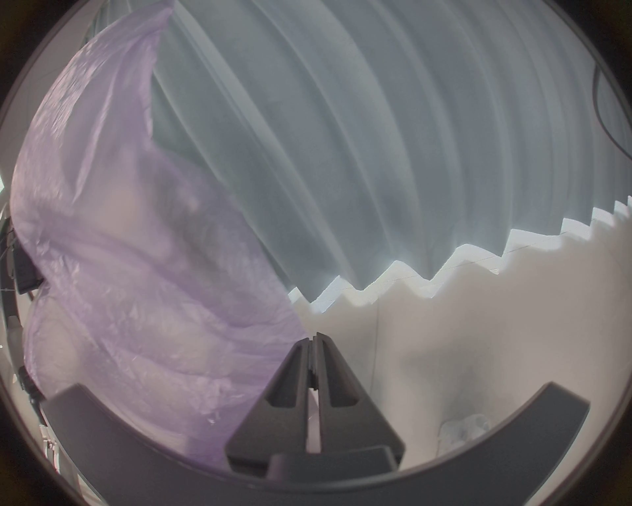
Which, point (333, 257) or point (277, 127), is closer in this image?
point (277, 127)

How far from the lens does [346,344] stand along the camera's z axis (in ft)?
1.270

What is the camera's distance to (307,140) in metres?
0.330

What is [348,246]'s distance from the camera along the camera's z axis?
45.9cm

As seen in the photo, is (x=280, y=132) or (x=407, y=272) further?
(x=407, y=272)

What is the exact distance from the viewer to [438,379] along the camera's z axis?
230mm

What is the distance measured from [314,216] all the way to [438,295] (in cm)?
37.7

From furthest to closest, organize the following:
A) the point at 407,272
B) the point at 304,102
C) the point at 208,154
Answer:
the point at 407,272 > the point at 208,154 > the point at 304,102

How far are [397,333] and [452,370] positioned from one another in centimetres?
14.7

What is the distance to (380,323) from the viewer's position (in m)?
0.391

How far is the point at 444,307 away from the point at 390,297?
0.144m

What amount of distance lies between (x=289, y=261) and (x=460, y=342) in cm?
48.9

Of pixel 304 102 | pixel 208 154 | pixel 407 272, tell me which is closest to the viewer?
pixel 304 102

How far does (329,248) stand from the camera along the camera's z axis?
471mm

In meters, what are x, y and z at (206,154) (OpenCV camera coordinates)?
(-0.292, -0.263, 0.365)

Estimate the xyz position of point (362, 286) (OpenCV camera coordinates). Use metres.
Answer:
(0.146, 0.100, 0.507)

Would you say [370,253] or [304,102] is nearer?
[304,102]

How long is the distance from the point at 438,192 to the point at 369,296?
0.327 meters

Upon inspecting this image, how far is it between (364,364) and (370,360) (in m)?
0.014

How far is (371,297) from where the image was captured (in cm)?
46.8

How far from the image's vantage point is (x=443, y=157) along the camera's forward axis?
262mm

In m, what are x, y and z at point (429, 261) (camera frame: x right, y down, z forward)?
(0.304, 0.021, 0.401)

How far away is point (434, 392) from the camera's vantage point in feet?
0.707
